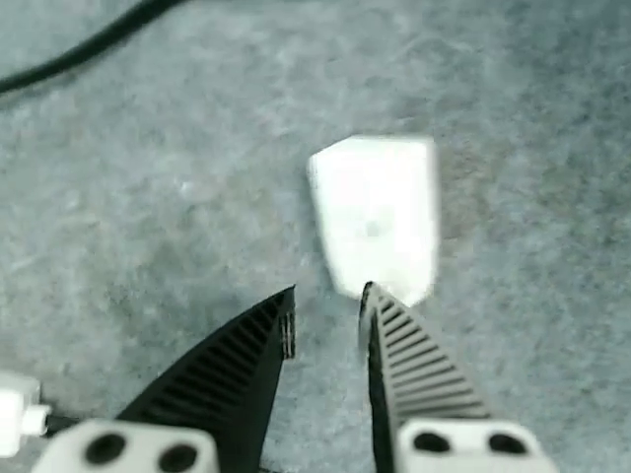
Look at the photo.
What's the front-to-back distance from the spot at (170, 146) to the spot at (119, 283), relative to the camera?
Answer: about 2.2cm
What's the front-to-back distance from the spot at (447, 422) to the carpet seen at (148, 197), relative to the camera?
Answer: about 7.2cm
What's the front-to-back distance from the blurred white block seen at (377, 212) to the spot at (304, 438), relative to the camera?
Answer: about 4.8cm
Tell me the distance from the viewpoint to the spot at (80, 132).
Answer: about 14.1cm
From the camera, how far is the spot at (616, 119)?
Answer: about 13.3cm
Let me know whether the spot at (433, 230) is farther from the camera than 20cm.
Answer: no
